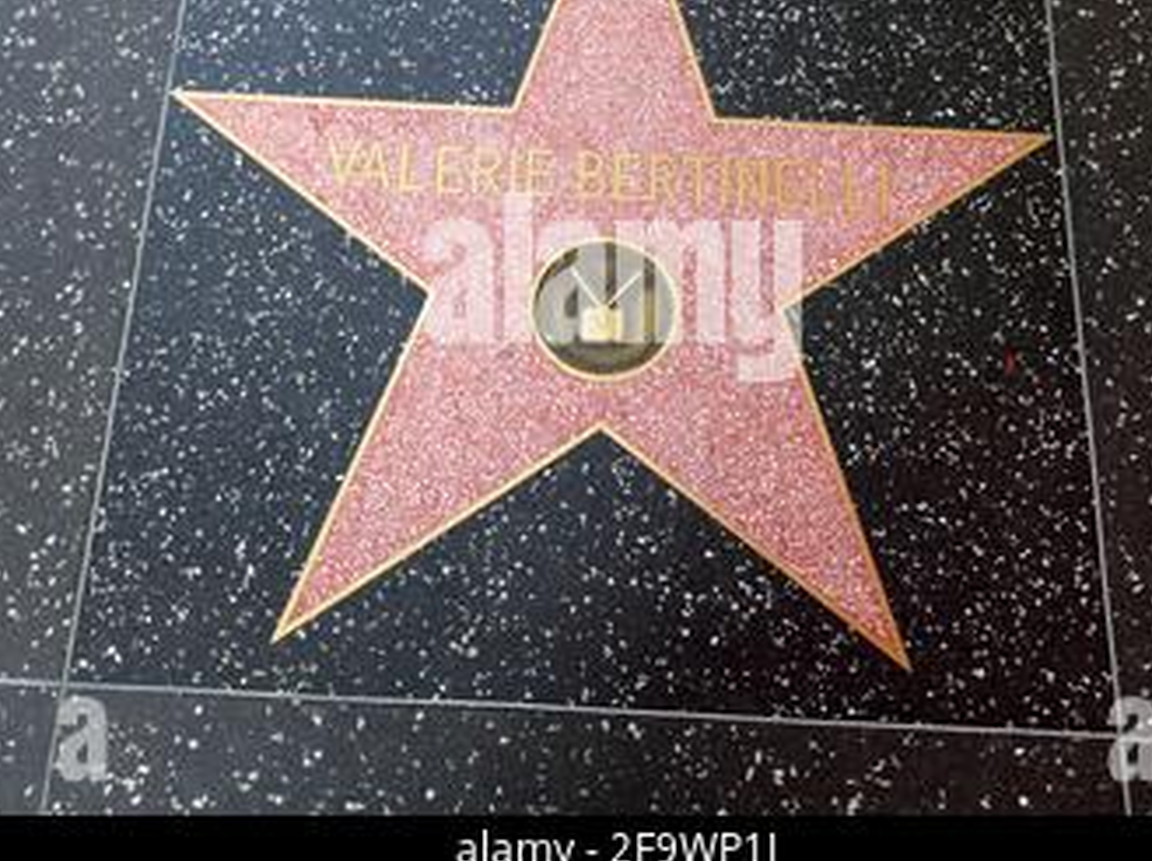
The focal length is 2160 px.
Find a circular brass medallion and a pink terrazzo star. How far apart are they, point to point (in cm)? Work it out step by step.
Circular brass medallion: at (604, 309), depth ~ 213.4 cm
Pink terrazzo star: at (516, 376), depth ~ 210.8 cm
Difference in the image plane ~ 10.7 cm
Depth difference = 213.4 - 210.8 = 2.6 cm
Total distance = sqrt(difference in the image plane**2 + depth difference**2) = sqrt(10.7**2 + 2.6**2) = 11.0 cm
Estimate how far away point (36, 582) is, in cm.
204.6
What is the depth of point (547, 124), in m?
2.205
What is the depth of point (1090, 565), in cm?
206.8
